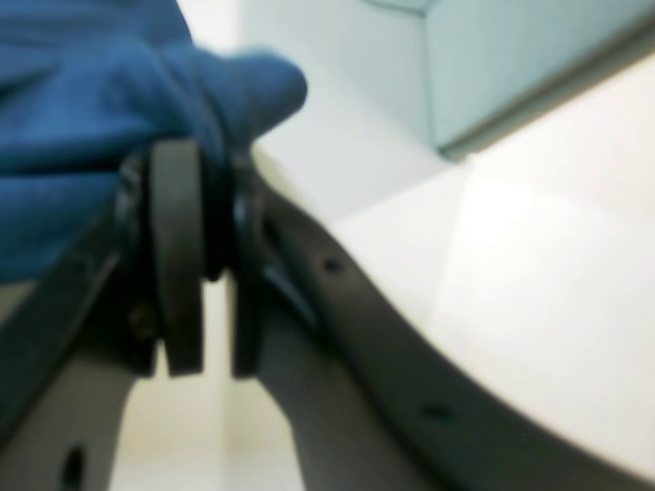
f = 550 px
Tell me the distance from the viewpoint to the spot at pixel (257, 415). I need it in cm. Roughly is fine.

27

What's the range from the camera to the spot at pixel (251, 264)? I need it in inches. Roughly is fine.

4

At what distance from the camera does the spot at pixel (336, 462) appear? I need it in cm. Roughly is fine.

7

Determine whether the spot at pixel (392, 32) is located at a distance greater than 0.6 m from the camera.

nope

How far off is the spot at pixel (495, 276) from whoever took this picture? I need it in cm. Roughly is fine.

35

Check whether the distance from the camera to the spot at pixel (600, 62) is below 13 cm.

nope

